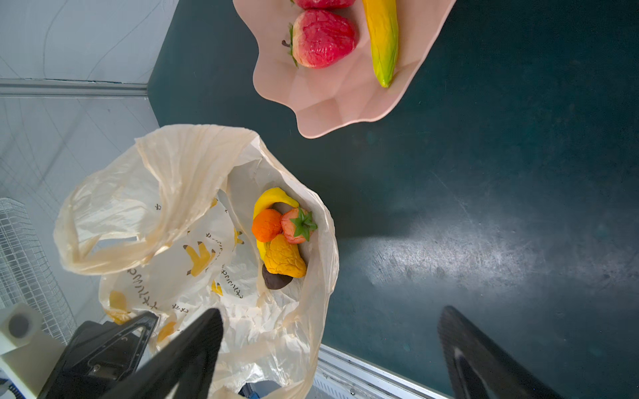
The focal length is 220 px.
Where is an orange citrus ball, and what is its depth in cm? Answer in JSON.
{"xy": [266, 224], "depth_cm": 40.4}
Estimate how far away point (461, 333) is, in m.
0.076
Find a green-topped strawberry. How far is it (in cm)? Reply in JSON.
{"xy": [297, 226], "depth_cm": 35.4}
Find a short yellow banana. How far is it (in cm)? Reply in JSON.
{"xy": [273, 199], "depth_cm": 40.5}
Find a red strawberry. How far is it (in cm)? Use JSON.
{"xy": [323, 37], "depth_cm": 23.0}
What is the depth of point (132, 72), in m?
0.647
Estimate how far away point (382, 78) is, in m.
0.195
